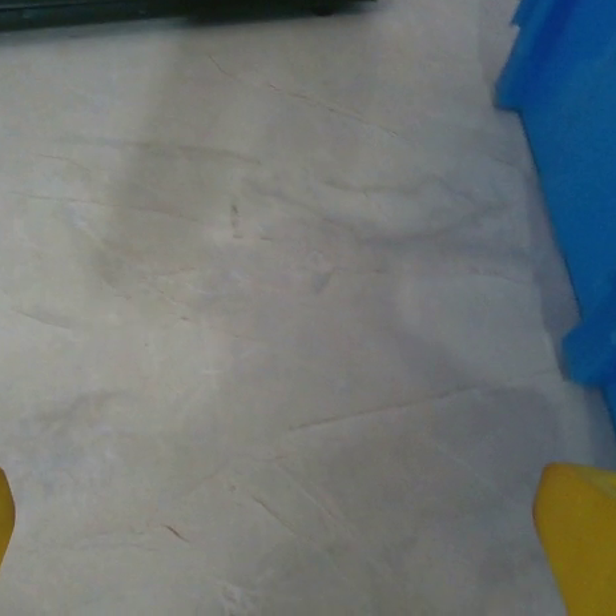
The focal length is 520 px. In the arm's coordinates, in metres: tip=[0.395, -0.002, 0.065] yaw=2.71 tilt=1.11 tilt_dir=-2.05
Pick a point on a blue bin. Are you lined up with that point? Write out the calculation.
Blue bin: pixel (602, 76)
Where the gripper would land, going straight down: (255, 550)
Error right in the picture ≈ 0.107 m
Error up in the picture ≈ 0.129 m
Picture right, in the arm's axes = (cos(yaw), sin(yaw)) = (cos(2.71), sin(2.71)) = (-0.908, 0.418)
Picture up, in the arm's axes = (-sin(yaw), cos(yaw)) = (-0.418, -0.908)
Move = error right * picture right + error up * picture up = 0.107 * (-0.908, 0.418) + 0.129 * (-0.418, -0.908) = (-0.151, -0.072) m
Goal = tip + move = (0.395, -0.002) + (-0.151, -0.072) = (0.244, -0.074) m
Length of the move = sqrt((-0.151)^2 + (-0.072)^2) = 0.167 m
Lined up (within 0.02 m)? 0.167 >= 0.02, so no
